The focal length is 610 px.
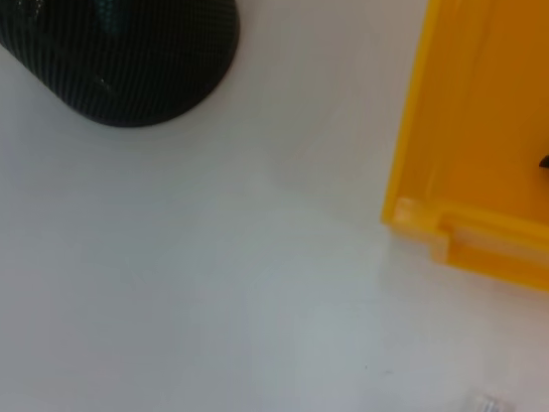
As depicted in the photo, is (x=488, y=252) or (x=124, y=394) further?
(x=124, y=394)

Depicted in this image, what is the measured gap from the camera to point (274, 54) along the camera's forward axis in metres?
0.235

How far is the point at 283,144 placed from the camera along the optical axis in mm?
224

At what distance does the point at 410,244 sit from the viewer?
0.681 ft

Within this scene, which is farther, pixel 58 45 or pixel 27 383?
pixel 27 383

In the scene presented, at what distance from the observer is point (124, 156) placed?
0.760 ft

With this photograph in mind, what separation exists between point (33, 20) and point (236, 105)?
0.082m

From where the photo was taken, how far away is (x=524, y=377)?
0.191 meters

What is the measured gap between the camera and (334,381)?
198mm

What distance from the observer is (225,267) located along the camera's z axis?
0.214 meters

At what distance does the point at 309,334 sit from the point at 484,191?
7.6 centimetres

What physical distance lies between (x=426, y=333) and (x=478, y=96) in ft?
0.276

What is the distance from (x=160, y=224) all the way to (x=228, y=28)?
0.076m

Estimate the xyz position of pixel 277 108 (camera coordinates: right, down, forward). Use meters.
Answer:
(0.001, -0.037, 0.228)

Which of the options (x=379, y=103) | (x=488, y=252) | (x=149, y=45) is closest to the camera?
(x=488, y=252)

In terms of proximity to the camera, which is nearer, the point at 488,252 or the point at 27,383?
the point at 488,252

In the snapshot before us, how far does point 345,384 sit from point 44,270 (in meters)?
0.114

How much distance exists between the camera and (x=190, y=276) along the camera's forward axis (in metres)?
0.215

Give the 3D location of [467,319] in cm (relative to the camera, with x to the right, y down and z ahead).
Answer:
(6.3, 3.7, 19.8)

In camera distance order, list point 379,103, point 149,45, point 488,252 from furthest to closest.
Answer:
point 379,103, point 149,45, point 488,252

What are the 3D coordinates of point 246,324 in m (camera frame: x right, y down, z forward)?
(-0.010, 0.041, 0.208)

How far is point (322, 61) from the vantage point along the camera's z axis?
0.231 meters

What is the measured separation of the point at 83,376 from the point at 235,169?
89 mm
